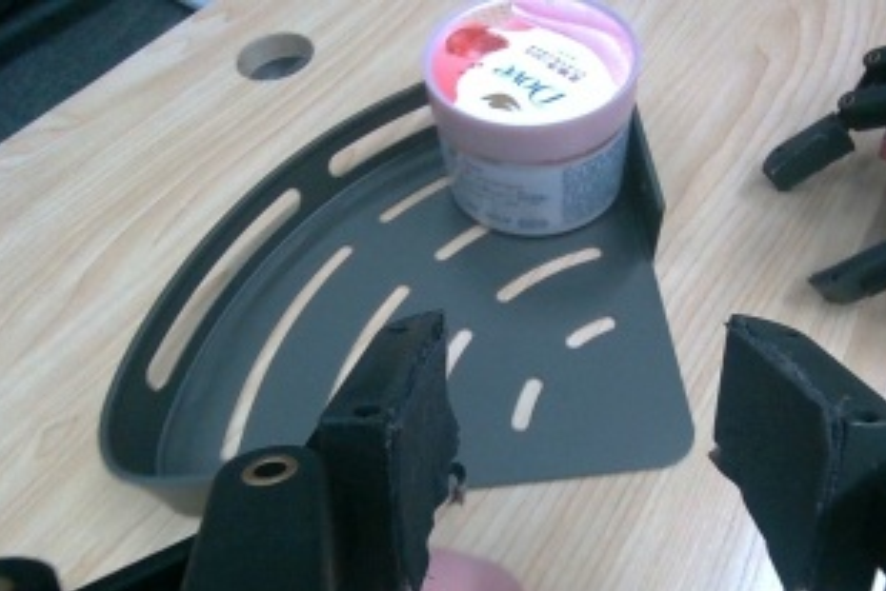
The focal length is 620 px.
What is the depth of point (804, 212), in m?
0.314
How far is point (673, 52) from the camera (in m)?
0.384
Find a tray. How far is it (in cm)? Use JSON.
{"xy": [344, 249], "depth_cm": 31.3}
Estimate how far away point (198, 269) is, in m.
0.267
